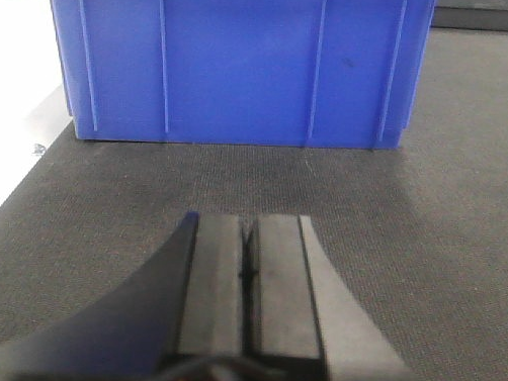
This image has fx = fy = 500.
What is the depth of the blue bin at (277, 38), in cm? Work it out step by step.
Physical span ≈ 31.5 cm
Edge pixels: (56, 31), (425, 43)
Span in the image = √((425 − 56)² + (43 − 31)²) = 369 px
Depth = focal length × physical span / span in the image = 500 × 31.5 / 369 = 42.7 cm
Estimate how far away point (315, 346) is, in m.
0.074
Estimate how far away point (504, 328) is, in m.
0.278
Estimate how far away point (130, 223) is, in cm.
35.6
